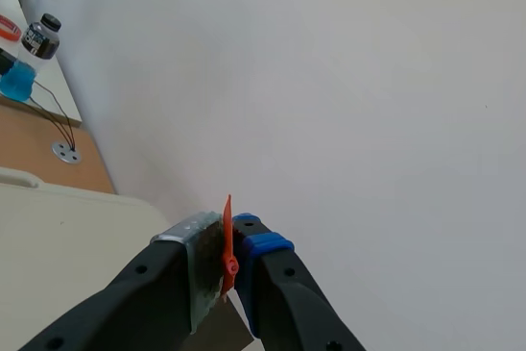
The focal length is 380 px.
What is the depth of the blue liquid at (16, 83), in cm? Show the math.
Real span ≈ 8.9 cm
Edges: (10, 97), (26, 64)
Span in pixels = √((26 - 10)² + (97 - 64)²) = 37 px
Distance = focal length · real span / span in pixels = 380 · 8.9 / 37 = 91.4 cm
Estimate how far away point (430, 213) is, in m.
0.560
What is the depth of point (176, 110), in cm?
87.1
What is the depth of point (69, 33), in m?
1.149
